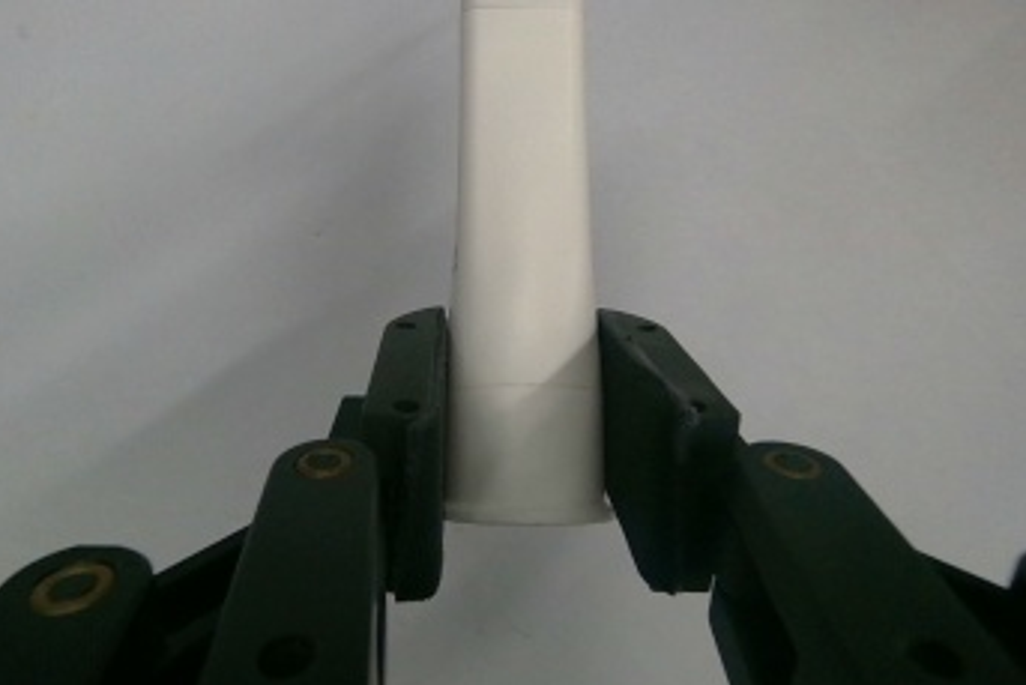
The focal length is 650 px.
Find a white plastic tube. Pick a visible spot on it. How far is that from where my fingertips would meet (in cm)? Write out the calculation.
Where the fingertips would meet: pixel (533, 371), depth ≈ 11.2 cm
White plastic tube: pixel (524, 441), depth ≈ 8.0 cm
Ahead = object depth - fingertip depth = 8.0 - 11.2 = -3.2 cm
Right of the fingertips ≈ -0.4 cm
Down from the fingertips ≈ 0.8 cm
Straight-line distance = √(ahead² + right² + down²) = √((-3.2)² + (-0.4)² + 0.8²) = 3.3 cm
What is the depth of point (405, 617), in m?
0.140
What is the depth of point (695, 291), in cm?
16.4
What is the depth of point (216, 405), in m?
0.139
